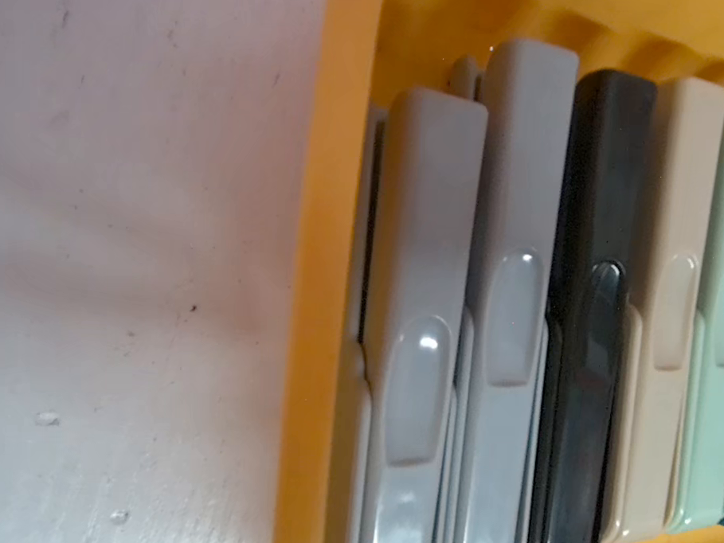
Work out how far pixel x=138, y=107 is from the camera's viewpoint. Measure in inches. 5.7 inches
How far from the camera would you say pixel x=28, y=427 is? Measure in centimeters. 14.5 centimeters
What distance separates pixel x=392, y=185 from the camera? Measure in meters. 0.126 meters
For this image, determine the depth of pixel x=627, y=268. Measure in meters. 0.141 meters
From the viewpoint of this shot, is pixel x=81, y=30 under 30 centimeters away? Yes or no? Yes
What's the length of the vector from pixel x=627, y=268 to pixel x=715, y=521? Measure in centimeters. 9.7 centimeters
